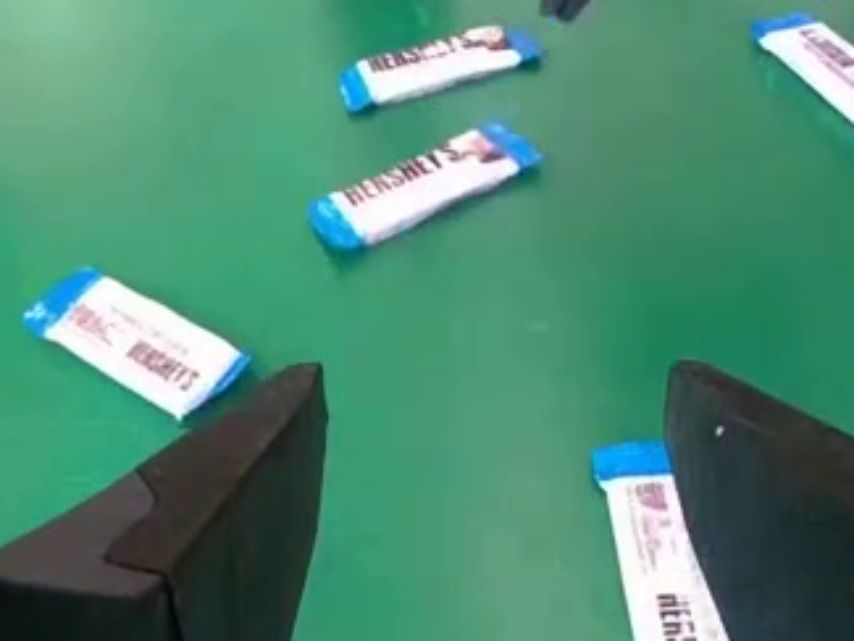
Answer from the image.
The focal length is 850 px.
How big is the gap between the gripper tips and the narrow white-and-blue wrapped bar at (668,610)?
6.0 inches away.
